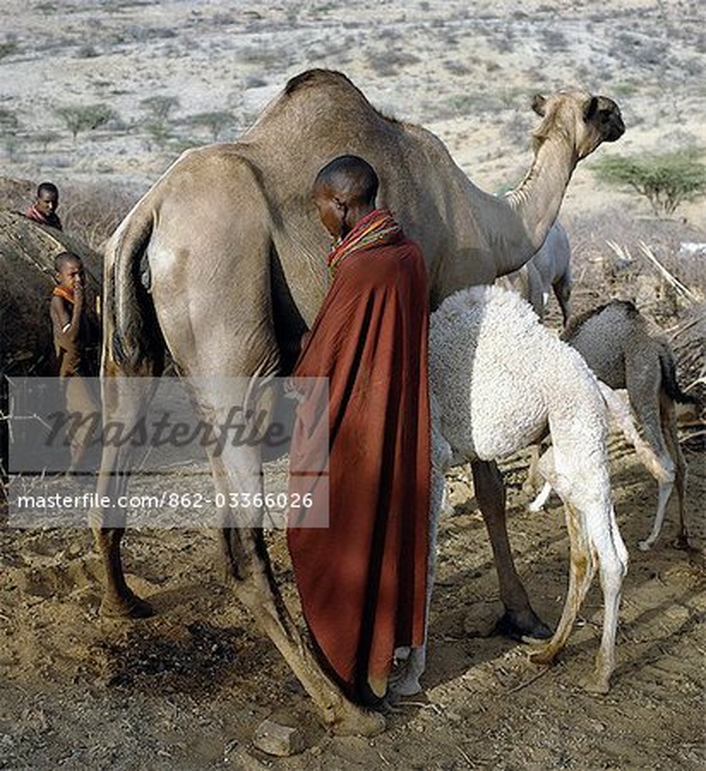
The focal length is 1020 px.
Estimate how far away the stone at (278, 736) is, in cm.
368.0
